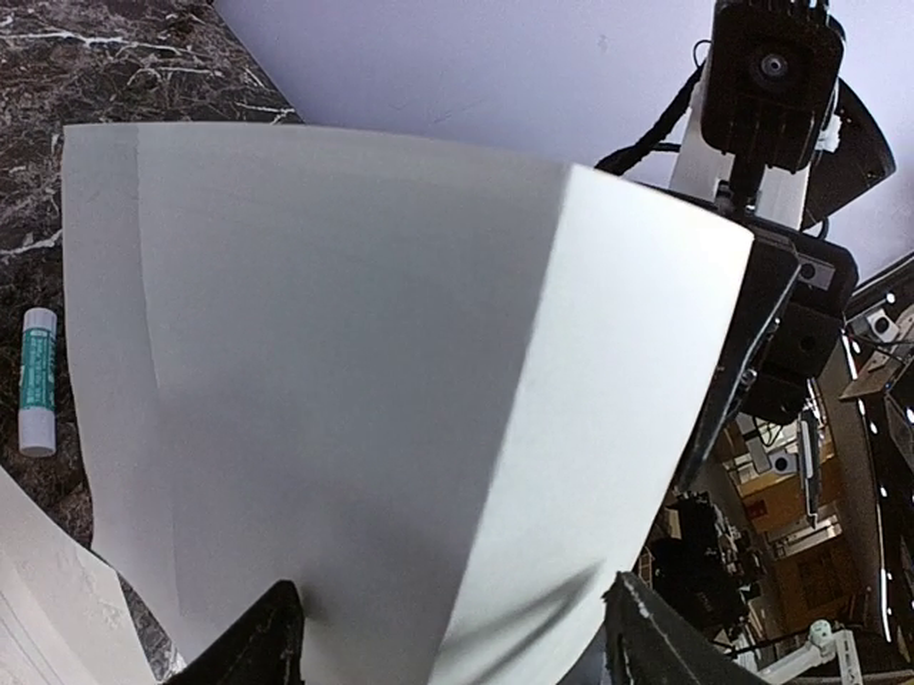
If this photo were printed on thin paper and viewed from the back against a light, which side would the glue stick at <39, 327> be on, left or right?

right

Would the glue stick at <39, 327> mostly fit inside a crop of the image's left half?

yes

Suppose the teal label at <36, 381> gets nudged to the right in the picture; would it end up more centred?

yes

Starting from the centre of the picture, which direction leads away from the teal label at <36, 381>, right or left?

right

